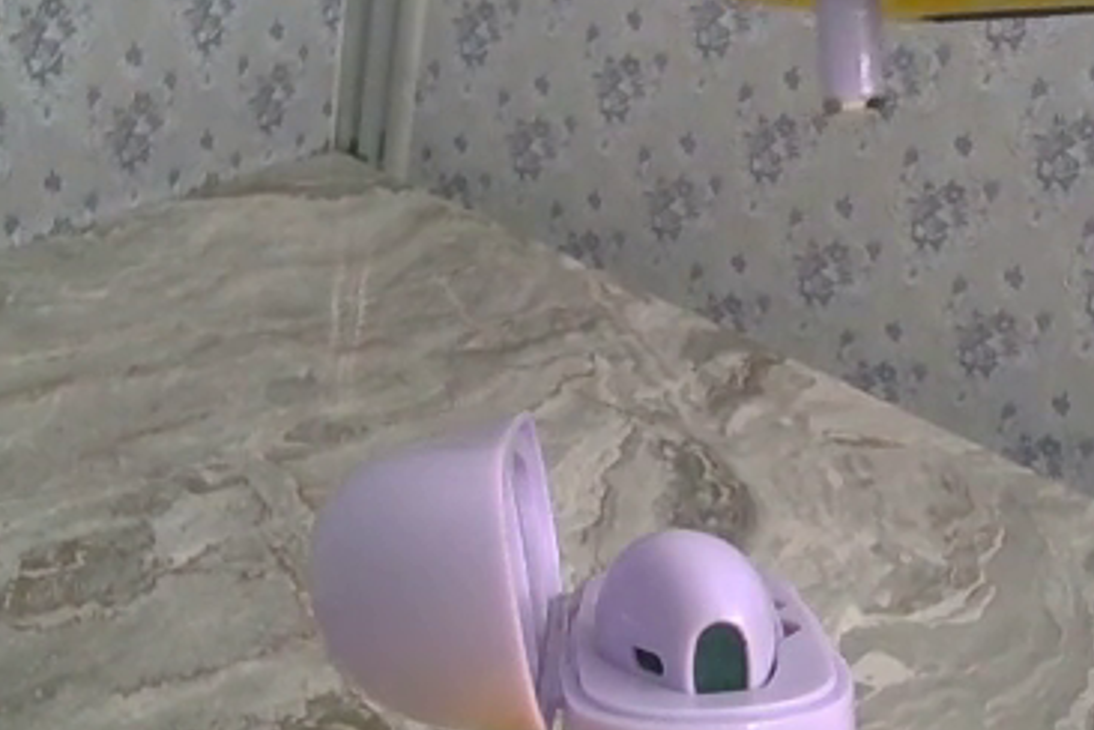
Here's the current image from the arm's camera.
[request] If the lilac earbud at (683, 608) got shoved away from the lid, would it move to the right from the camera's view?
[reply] Yes.
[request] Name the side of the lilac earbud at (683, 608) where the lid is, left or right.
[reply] Left.
